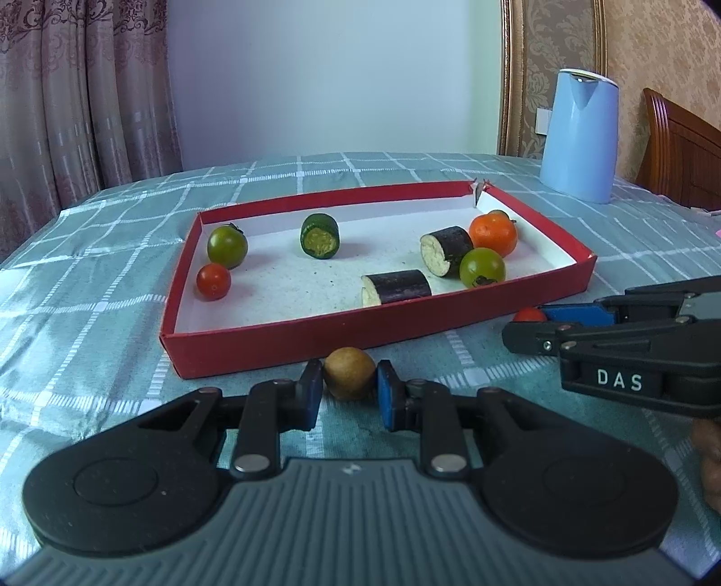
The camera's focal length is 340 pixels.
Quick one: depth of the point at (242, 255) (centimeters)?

26.7

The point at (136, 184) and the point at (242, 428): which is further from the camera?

point at (136, 184)

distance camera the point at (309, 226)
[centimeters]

26.8

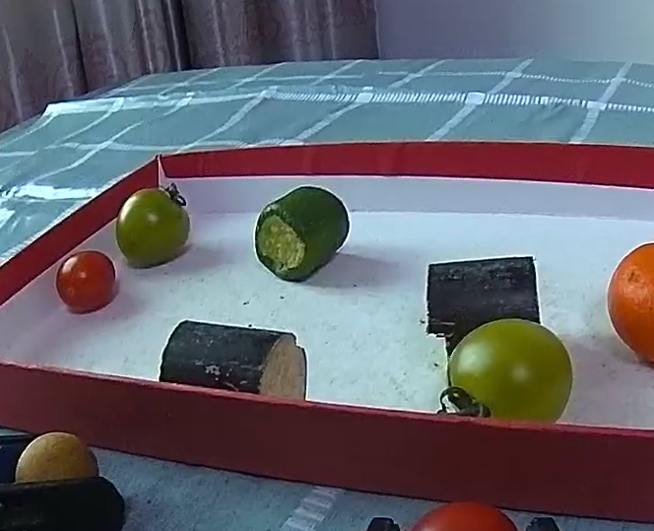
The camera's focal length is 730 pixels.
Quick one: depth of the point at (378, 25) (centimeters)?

144.8

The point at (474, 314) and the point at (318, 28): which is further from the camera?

point at (318, 28)

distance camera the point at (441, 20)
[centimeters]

134.0

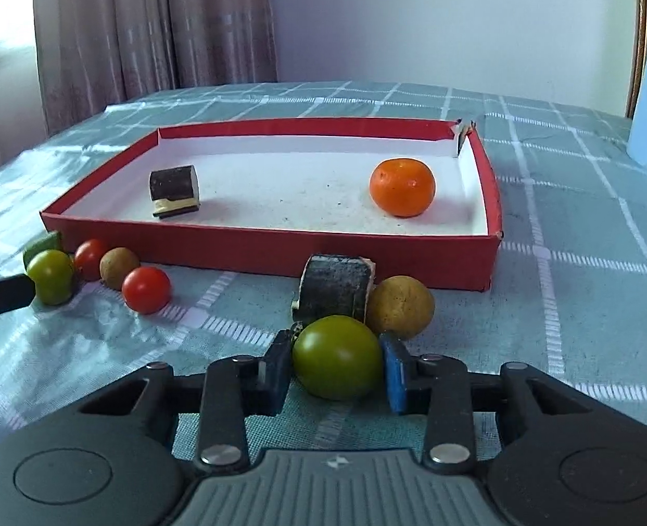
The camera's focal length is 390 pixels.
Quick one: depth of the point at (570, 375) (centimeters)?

14.6

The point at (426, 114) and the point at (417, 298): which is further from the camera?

point at (426, 114)

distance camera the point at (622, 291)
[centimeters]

18.2

